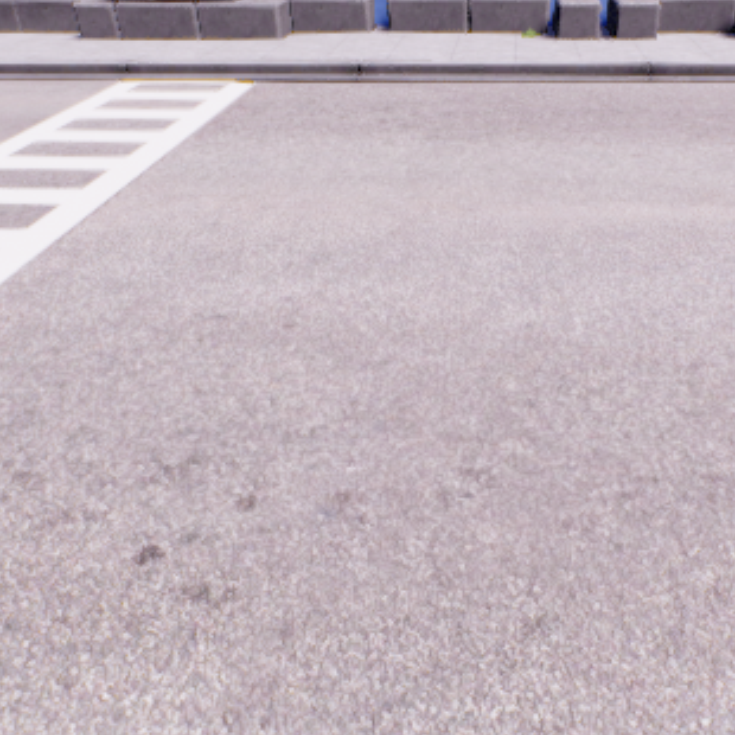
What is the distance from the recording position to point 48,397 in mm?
6488

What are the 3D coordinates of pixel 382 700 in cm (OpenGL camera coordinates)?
(10, -168, -384)

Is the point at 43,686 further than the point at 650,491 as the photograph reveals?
No

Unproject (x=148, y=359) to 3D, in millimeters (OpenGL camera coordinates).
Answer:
(-1854, 74, -6884)

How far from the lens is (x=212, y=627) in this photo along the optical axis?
4.35 metres

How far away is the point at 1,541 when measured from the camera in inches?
201

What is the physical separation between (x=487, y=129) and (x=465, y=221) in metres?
4.07

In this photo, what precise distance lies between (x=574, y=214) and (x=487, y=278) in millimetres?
2095

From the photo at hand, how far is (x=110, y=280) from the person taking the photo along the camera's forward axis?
27.2 ft

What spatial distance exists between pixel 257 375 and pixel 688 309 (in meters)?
4.04

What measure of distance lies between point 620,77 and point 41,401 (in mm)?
13090

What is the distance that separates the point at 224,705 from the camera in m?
3.93

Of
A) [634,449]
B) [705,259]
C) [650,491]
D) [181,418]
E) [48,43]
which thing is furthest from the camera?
[48,43]

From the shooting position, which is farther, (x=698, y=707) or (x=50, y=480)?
(x=50, y=480)

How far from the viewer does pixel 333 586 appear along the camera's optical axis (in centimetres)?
450

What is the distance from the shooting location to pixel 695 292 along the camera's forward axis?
23.6ft

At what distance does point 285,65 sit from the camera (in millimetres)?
16263

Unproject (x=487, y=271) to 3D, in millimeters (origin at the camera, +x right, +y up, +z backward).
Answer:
(1299, 1016, -7907)

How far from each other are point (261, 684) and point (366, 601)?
0.72 metres

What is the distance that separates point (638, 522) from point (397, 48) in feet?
49.8

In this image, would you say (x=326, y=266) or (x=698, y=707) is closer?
(x=698, y=707)

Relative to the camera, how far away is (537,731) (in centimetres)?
360

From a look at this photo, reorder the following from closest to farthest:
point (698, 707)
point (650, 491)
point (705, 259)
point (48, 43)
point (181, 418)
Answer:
point (698, 707) < point (650, 491) < point (181, 418) < point (705, 259) < point (48, 43)
